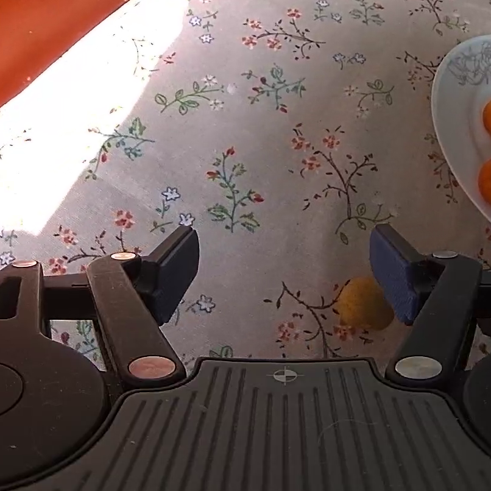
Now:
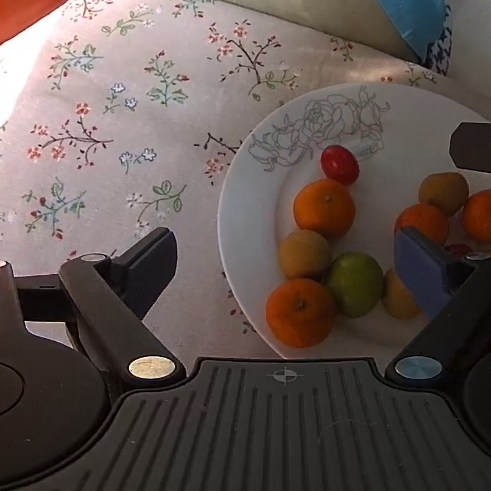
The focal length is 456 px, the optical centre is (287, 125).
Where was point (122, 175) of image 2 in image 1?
[338, 70]
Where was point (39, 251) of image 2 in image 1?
[264, 121]
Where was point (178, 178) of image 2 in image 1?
[387, 79]
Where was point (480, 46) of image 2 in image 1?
out of view
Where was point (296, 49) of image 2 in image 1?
[464, 3]
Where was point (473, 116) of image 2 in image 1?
out of view
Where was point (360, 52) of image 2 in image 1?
out of view
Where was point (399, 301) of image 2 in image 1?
out of view
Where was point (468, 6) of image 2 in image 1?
out of view
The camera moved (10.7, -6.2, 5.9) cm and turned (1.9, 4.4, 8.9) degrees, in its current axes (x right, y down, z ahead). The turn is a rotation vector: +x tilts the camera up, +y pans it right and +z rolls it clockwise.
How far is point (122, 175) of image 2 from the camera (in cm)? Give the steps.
Match in image 1: (338, 70)
Lens distortion: too large to triangulate
Depth ≈ 26.6 cm
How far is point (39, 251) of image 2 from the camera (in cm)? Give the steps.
Match in image 1: (264, 121)
Lens distortion: too large to triangulate
Depth ≈ 22.7 cm
